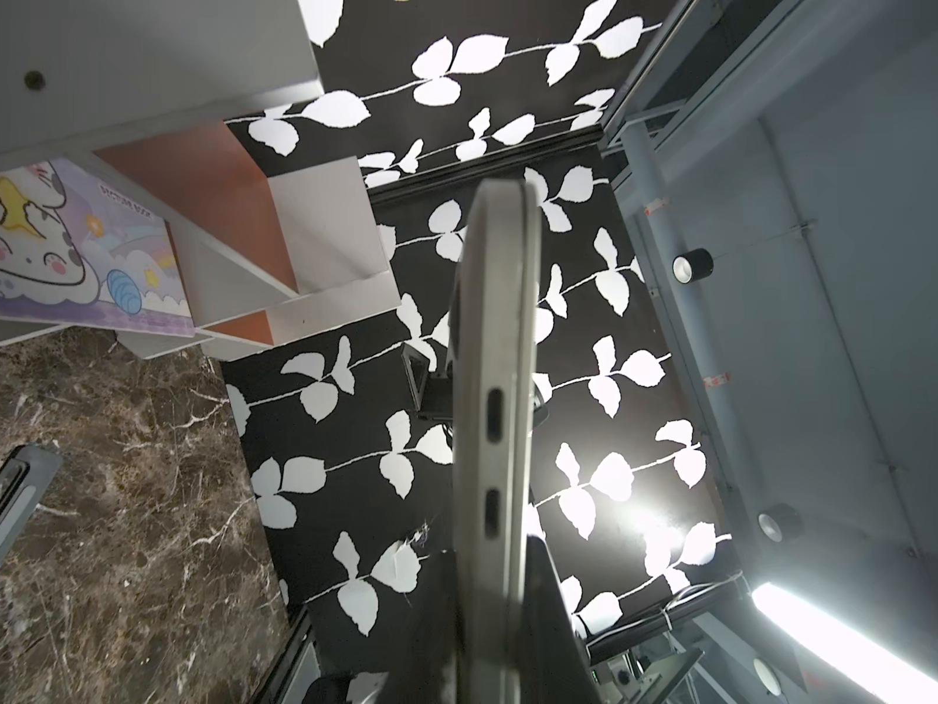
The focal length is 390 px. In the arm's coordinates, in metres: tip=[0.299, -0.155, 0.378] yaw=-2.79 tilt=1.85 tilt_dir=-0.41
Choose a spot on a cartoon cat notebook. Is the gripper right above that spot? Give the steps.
Cartoon cat notebook: pixel (37, 245)
Where the gripper would land: left of the image
Gap right in the image ≈ -0.278 m (measured in the arm's xy plane; from this camera angle, the point appears right of the landing spot)
Gap up in the image ≈ 0.133 m
Image right, in the arm's axes = (cos(yaw), sin(yaw)) = (cos(-2.79), sin(-2.79)) = (-0.939, -0.344)
Image up, in the arm's axes = (-sin(yaw), cos(yaw)) = (0.344, -0.939)
Move = gap right · image right + gap up · image up = -0.278 · (-0.939, -0.344) + 0.133 · (0.344, -0.939) = (0.307, -0.029) m
Goal = tip + move = (0.299, -0.155) + (0.307, -0.029) = (0.606, -0.184) m
Distance to move = √(0.307² + (-0.029)²) = 0.308 m
Lined up (within 0.02 m)? 0.308 ≥ 0.02, so no
